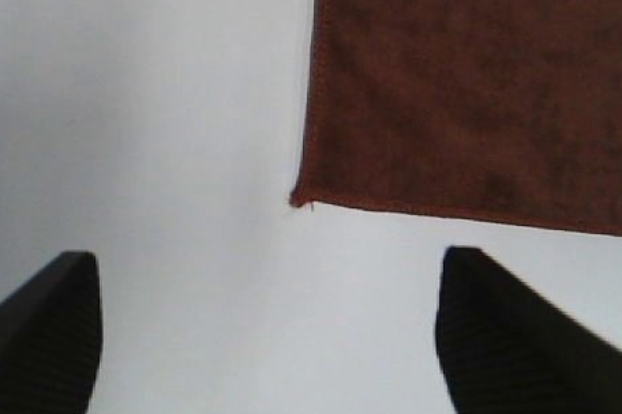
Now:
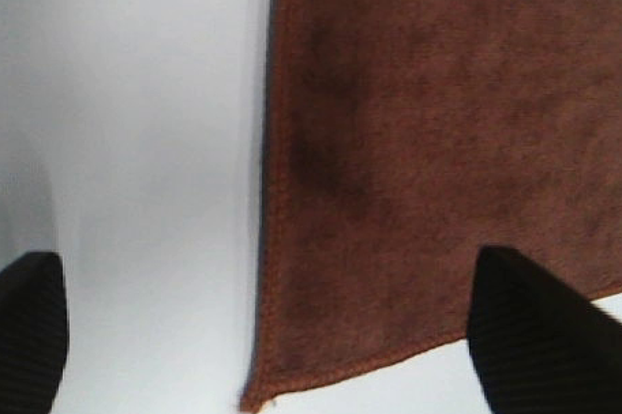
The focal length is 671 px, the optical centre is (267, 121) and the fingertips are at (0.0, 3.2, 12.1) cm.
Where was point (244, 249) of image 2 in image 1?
[298, 94]
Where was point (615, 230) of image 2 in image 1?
[577, 179]
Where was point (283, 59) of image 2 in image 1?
out of view
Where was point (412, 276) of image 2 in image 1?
[409, 153]
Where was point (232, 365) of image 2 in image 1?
[286, 173]
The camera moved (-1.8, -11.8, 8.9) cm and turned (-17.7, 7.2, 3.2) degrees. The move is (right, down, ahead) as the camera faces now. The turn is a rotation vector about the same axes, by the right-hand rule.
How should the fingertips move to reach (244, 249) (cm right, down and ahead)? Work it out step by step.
Match in image 1: (298, 94)
Lens distortion: small
Without the rotation = (298, 94) rotated by (17.7, -7.2, -3.2) degrees = (204, -123)
Parallax in y = -123 - 249 = -372 px
Pixels from centre = -123 - 121 = -244 px
Depth = (focal length * move down - pixels from centre * move ahead) / parallax = (671 * (-11.8) - (-244) * 8.9) / (-372) = (-7917.8 - (-2171.6)) / (-372) = -5746.2 / (-372) = 15.4 cm
Right of the camera = (x - centre x) * depth / focal length = (244 - 267) * 15.4 / 671 = -0.5 cm
Down from the camera = (y - centre y) * depth / focal length = (249 - 121) * 15.4 / 671 = 2.9 cm
From the fingertips = (right, down, depth) - fingertips = (-0.5, 2.9, 15.4) - (0.0, 3.2, 12.1) = (-0.5, -0.3, 3.3) cm
If I closed now, would that point be between the fingertips? no
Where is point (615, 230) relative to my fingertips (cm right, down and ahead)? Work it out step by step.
Match in image 1: (577, 179)
Lens distortion: small
Without the rotation = (577, 179) rotated by (17.7, -7.2, -3.2) degrees = (482, -44)
Parallax in y = -44 - 230 = -274 px
Pixels from centre = -44 - 121 = -165 px
Depth = (focal length * move down - pixels from centre * move ahead) / parallax = (671 * (-11.8) - (-165) * 8.9) / (-274) = (-7917.8 - (-1468.5)) / (-274) = -6449.3 / (-274) = 23.5 cm
Right of the camera ~ 12.0 cm
Down from the camera ~ 3.8 cm
From the fingertips = (right, down, depth) - fingertips = (12.0, 3.8, 23.5) - (0.0, 3.2, 12.1) = (12.0, 0.6, 11.4) cm
If I closed now, would that point be between the fingertips? no
